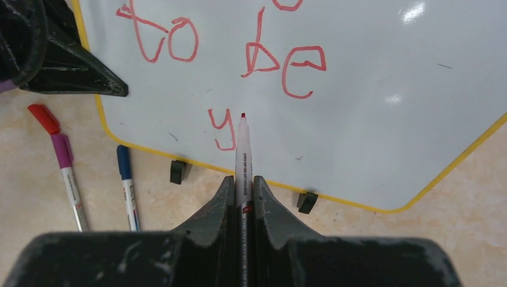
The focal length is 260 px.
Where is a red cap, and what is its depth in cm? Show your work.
Position in the image: (39, 110)
Edge pixels: (33, 104), (58, 132)
Size in the image = sqrt((58 - 33)**2 + (132 - 104)**2) = 38 px
True size ~ 4.4 cm
Depth = focal length * true size / size in the image = 260 * 4.4 / 38 = 30.1 cm
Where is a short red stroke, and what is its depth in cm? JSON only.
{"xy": [228, 121], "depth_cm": 24.7}
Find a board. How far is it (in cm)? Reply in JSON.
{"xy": [365, 81], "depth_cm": 19.9}
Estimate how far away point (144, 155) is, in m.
0.310
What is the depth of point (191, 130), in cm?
26.2
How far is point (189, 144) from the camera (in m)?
0.274
